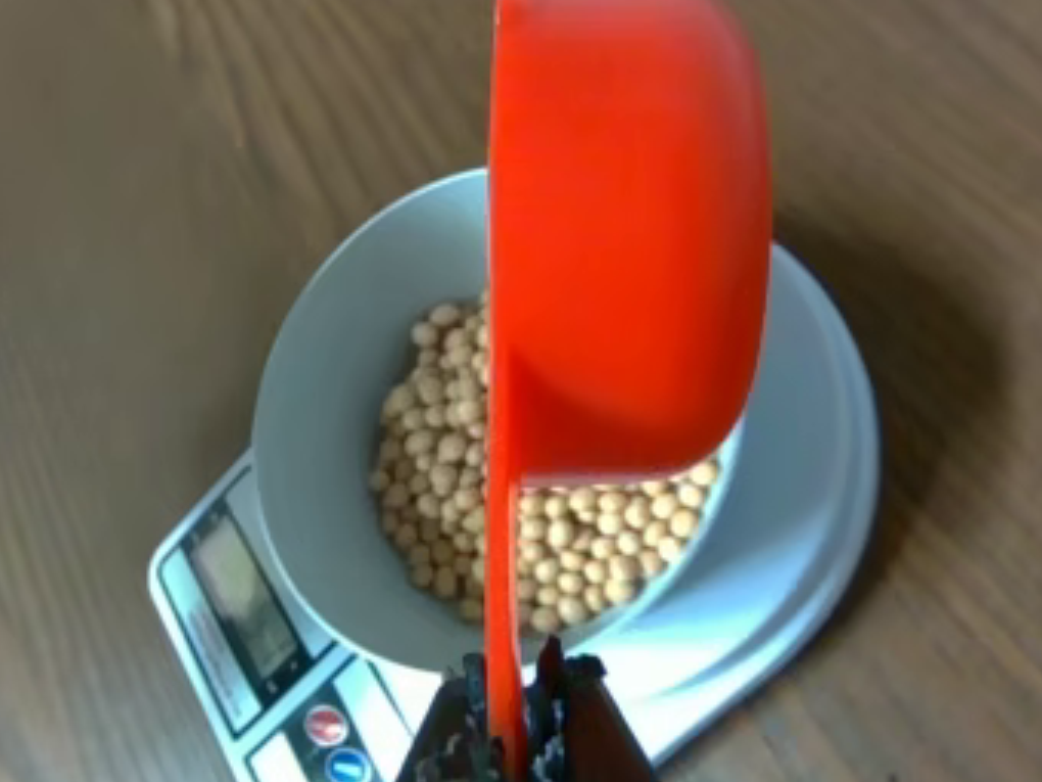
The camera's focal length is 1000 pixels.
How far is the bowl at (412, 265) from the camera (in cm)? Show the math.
True size: about 10.4 cm
Opposite edges: (364, 650), (371, 218)
Apparent size = sqrt((371 - 364)^2 + (650 - 218)^2) = 432 px
Distance from the camera = focal length * true size / apparent size = 1000 * 10.4 / 432 = 24.1 cm
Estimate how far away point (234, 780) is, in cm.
31.7
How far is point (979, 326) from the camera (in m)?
0.260
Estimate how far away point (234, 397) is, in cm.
35.8
